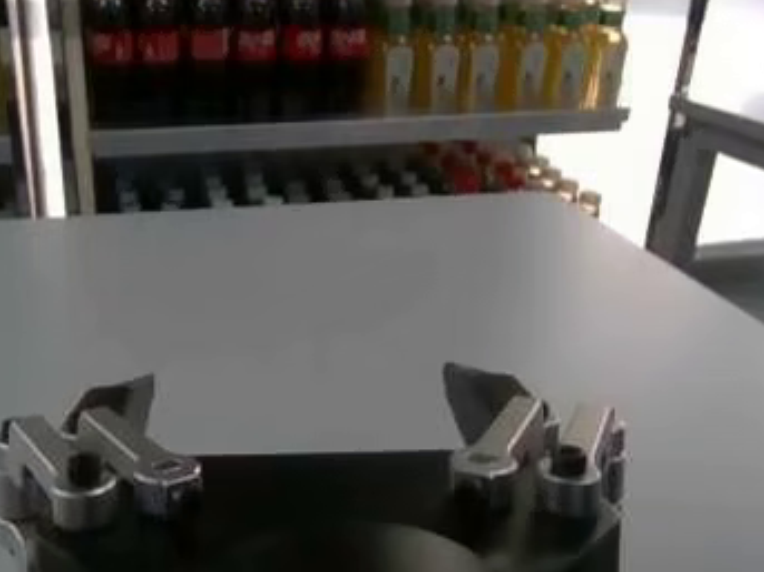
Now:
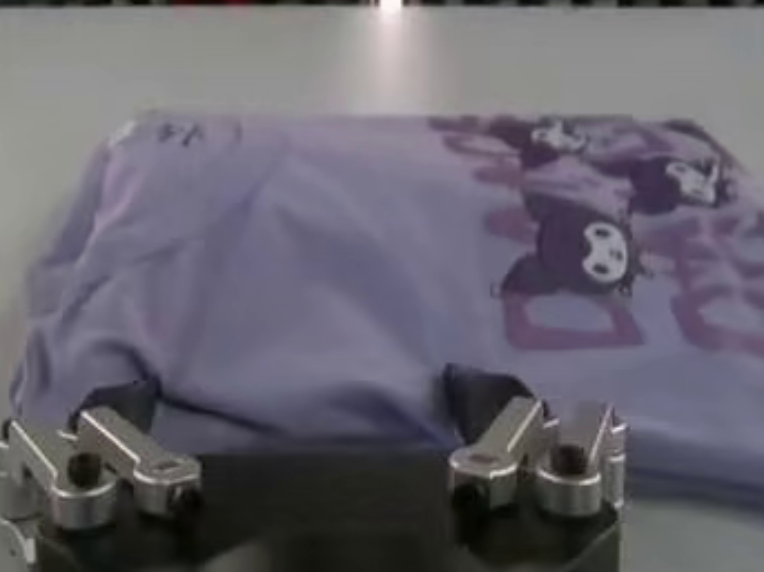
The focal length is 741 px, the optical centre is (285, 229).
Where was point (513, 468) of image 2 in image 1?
on the gripper
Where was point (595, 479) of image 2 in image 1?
on the gripper
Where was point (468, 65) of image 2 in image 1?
[18, 274]
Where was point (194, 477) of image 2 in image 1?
on the gripper
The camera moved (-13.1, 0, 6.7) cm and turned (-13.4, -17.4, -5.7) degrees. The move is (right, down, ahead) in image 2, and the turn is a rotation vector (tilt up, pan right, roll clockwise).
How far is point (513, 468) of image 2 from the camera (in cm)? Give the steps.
In image 1: it moves with the camera, so can't triangulate
Depth by eye: about 16.0 cm
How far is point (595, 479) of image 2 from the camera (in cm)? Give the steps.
In image 1: it moves with the camera, so can't triangulate
Depth by eye: about 15.3 cm
